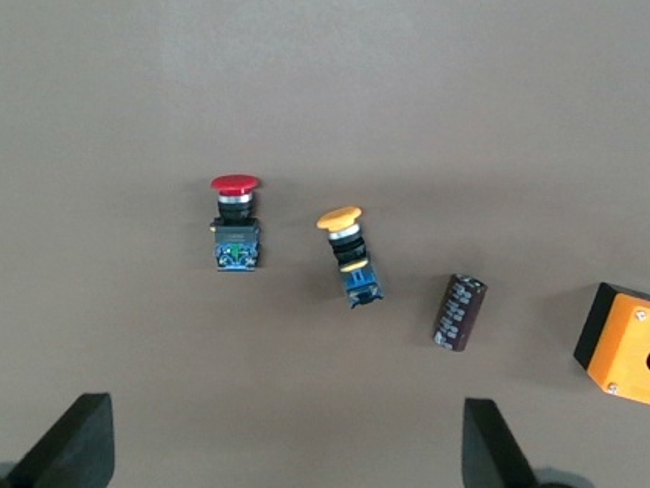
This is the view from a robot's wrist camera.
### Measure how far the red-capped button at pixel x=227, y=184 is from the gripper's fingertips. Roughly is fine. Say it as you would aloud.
three hundred forty-six millimetres

